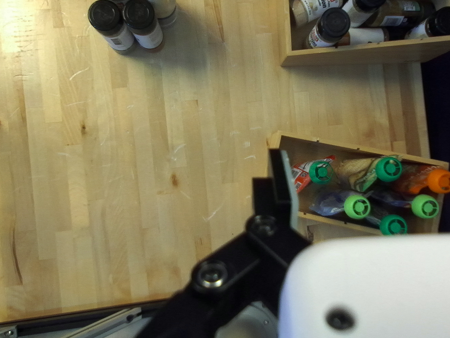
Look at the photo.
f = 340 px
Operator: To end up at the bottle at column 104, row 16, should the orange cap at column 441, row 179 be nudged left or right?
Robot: left
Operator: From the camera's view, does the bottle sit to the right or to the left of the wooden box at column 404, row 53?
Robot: left
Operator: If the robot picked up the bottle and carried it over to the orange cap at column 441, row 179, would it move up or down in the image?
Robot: down
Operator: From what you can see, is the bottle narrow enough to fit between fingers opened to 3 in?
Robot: yes
